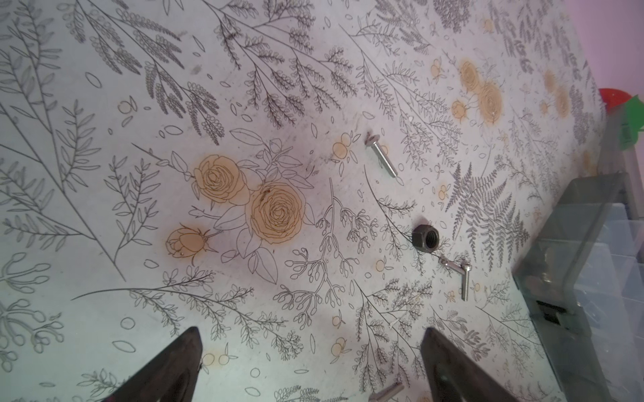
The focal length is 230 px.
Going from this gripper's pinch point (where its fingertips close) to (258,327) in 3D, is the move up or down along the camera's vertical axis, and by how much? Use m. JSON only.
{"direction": "down", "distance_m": 0.023}

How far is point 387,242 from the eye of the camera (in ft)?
0.62

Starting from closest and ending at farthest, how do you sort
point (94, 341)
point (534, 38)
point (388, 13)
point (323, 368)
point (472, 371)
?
point (472, 371)
point (94, 341)
point (323, 368)
point (388, 13)
point (534, 38)

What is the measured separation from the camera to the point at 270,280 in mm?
151

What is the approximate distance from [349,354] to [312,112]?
174 mm

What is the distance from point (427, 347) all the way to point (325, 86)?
0.526ft

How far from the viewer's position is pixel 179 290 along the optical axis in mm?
130

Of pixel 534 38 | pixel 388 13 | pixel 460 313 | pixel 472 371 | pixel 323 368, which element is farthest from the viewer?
pixel 534 38

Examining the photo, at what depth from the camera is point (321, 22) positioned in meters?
0.17

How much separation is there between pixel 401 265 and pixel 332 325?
0.08m

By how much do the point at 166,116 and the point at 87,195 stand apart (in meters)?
0.05

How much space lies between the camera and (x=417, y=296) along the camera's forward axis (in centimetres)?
20.4

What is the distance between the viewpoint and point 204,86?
134 mm

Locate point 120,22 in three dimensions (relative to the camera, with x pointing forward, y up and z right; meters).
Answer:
(0.118, 0.092, -0.102)

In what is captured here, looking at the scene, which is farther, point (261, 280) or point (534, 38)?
point (534, 38)

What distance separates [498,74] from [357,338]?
0.30 metres

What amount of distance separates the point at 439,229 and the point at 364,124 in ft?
0.39

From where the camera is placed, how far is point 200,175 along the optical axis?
0.438ft

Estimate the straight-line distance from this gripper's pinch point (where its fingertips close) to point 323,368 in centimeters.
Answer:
9.3

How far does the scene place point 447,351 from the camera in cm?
7.7

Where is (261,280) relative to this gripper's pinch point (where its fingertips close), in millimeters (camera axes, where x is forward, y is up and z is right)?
(53, 6, -35)

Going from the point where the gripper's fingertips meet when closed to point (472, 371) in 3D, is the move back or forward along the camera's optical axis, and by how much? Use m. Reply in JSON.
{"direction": "back", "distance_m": 0.027}

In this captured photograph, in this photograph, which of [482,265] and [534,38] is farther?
[534,38]

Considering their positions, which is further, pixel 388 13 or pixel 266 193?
pixel 388 13

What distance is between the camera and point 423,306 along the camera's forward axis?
0.21 meters

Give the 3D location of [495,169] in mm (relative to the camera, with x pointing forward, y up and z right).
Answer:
(251, 40, 202)

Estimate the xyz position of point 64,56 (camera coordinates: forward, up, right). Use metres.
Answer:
(0.110, 0.069, -0.122)
